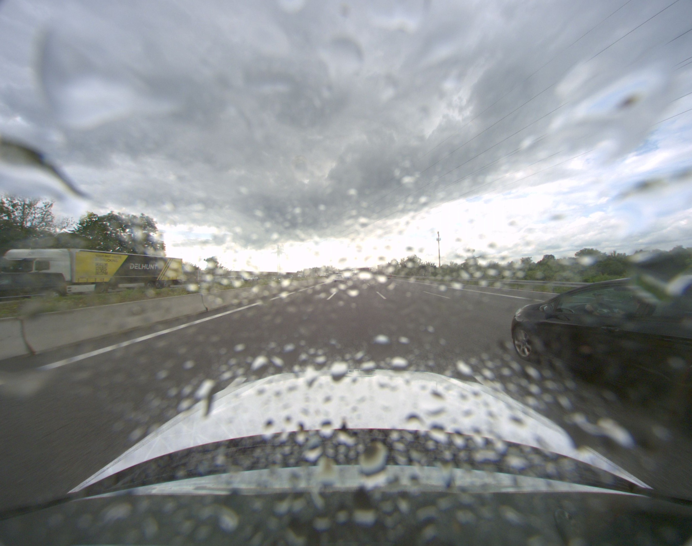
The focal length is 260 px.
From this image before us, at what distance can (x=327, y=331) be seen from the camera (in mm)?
6917

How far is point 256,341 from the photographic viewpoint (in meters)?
6.04

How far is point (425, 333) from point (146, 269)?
3446 cm

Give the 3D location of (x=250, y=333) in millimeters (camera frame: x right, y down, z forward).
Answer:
(-2676, 1637, 6865)

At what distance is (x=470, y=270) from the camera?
155 ft

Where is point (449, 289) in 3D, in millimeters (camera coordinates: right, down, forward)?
(8480, 1575, 22291)

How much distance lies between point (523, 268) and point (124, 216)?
65245mm

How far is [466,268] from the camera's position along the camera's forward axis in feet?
156

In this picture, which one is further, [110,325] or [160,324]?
[160,324]

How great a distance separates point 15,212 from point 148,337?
4150cm

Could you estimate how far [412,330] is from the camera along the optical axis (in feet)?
22.3

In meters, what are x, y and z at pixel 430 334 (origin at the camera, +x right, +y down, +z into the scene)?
(1.99, 1.55, 6.43)

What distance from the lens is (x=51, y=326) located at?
5650 millimetres

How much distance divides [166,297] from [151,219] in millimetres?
51037

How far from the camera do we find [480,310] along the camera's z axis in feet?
32.9

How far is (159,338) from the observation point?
6560 millimetres

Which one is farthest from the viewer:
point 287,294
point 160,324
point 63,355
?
point 287,294

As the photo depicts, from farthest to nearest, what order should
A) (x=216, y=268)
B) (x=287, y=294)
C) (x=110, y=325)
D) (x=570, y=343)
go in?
(x=216, y=268)
(x=287, y=294)
(x=110, y=325)
(x=570, y=343)

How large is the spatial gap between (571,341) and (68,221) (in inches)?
1951

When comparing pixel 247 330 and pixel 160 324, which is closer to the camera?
pixel 247 330

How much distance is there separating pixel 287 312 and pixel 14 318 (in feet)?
22.7

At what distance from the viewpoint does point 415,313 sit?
9.71 metres

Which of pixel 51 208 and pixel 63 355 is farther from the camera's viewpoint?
pixel 51 208
